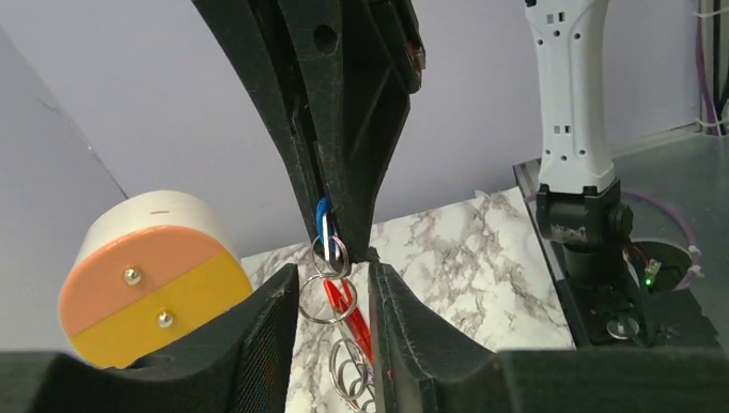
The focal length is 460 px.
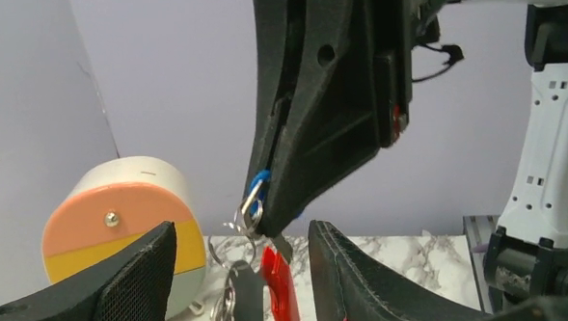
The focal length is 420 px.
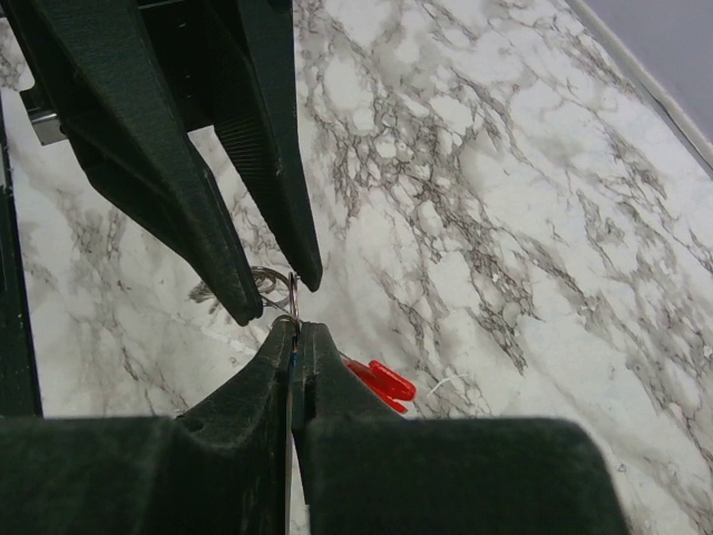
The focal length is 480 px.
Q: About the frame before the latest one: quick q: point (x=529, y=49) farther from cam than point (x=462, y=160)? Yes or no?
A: no
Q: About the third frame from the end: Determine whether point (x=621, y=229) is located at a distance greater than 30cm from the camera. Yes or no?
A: yes
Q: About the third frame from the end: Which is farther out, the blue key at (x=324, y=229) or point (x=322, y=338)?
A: point (x=322, y=338)
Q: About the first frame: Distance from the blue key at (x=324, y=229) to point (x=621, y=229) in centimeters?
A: ~40.7cm
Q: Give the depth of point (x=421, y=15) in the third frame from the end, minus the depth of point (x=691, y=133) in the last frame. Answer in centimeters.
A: 11.2cm
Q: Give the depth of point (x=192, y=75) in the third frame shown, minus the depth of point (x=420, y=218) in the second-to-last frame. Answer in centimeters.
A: -68.9cm
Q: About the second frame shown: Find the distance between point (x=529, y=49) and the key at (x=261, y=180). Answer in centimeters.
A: ~43.6cm
